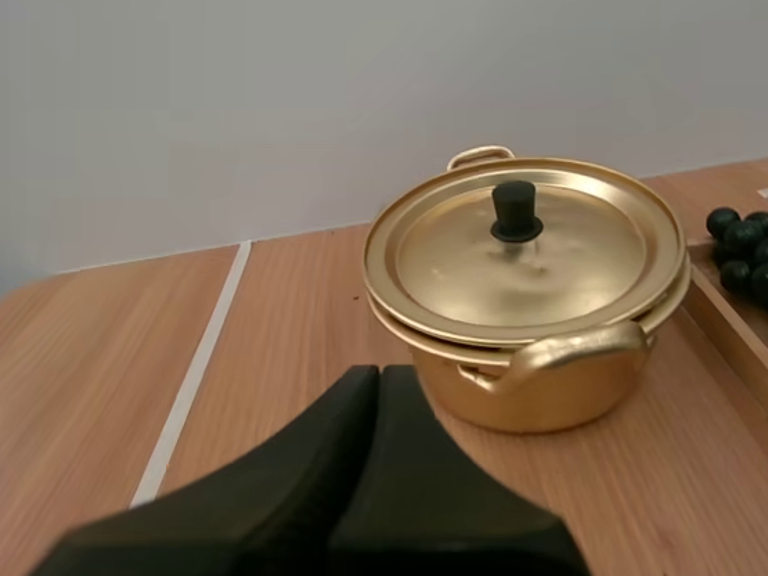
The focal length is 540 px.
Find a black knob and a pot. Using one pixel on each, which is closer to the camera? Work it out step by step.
Black knob: at (515, 226), depth ≈ 27.3 cm
Pot: at (527, 326), depth ≈ 23.4 cm
Compare the depths: 23.4 < 27.3
Closer to the camera: pot
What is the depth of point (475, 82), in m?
0.439
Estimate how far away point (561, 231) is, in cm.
28.4
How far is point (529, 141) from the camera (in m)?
0.471
